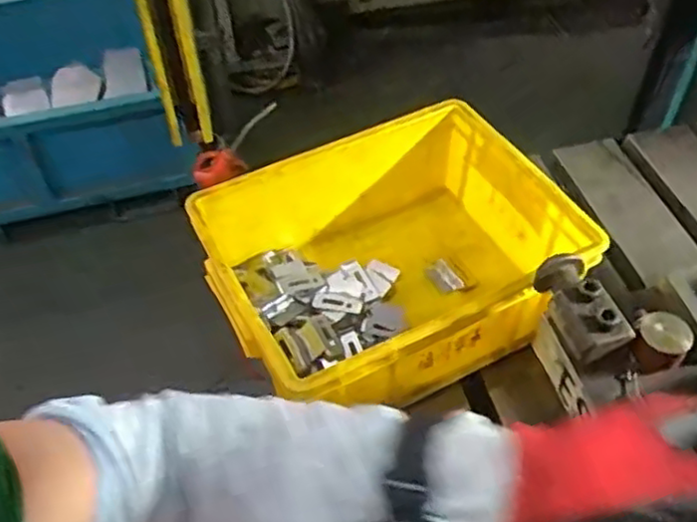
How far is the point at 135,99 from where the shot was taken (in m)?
1.939

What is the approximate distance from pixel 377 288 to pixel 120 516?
1.459 feet

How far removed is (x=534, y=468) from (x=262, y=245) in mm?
519

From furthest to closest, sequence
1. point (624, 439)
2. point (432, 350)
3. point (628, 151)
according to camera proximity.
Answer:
1. point (628, 151)
2. point (432, 350)
3. point (624, 439)

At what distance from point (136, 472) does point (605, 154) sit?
762 millimetres

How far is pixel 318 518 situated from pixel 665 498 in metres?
0.161

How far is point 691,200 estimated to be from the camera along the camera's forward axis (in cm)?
90.9

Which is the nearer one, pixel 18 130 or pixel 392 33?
pixel 18 130

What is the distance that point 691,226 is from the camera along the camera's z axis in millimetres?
818

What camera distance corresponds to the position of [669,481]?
11.92 inches

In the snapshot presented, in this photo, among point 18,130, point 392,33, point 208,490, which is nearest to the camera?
point 208,490

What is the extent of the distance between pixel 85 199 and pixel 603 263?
1.947m

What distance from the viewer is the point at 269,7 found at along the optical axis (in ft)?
8.210

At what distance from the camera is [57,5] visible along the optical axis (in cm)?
226.1

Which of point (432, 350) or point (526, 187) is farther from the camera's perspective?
point (526, 187)

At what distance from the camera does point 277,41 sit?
263.3cm

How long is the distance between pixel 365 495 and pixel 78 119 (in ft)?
6.302

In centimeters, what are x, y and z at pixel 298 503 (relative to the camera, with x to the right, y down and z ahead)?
(-2.5, 12.2, 35.0)

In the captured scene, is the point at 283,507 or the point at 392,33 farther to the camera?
the point at 392,33

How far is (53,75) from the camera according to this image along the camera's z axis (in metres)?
2.346

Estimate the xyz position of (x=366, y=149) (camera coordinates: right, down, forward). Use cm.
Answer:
(2.0, -12.3, 77.0)

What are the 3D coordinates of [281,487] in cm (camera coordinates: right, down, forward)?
(-3.4, 11.5, 35.3)

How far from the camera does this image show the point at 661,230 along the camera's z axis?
31.22 inches
